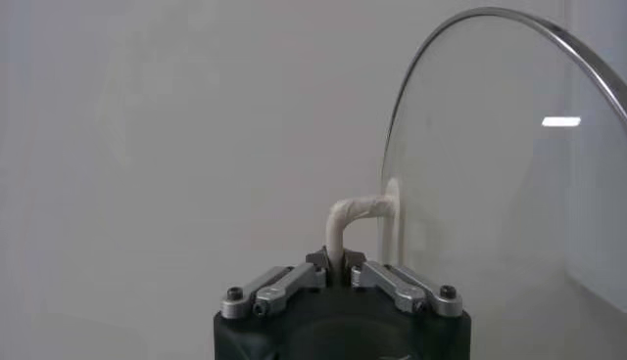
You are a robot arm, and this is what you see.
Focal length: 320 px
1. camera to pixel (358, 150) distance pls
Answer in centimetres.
about 55 centimetres
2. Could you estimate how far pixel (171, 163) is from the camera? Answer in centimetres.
about 58 centimetres
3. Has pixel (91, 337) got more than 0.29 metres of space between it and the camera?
yep
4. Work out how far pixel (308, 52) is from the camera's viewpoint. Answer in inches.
about 21 inches
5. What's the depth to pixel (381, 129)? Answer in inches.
about 21 inches
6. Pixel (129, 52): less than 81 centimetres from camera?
yep
